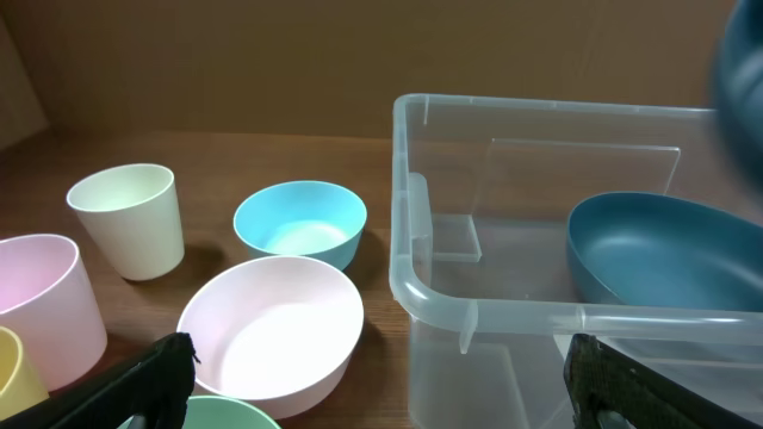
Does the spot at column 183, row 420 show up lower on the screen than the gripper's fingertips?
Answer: yes
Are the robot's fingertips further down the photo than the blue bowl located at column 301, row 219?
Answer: yes
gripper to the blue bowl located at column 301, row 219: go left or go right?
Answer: left
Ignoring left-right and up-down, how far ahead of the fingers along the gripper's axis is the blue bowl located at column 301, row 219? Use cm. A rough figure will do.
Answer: approx. 30 cm
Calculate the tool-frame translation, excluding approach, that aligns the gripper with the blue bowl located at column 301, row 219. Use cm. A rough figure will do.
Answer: 9 cm to the left, 12 cm down
